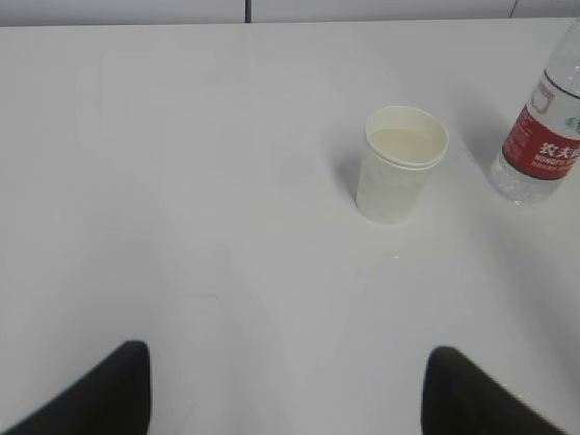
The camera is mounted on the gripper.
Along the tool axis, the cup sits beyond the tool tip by 32.8cm.
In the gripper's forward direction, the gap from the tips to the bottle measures 31.6cm.
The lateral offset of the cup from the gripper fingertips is 9.7cm right.
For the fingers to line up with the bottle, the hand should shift 22.1cm right.
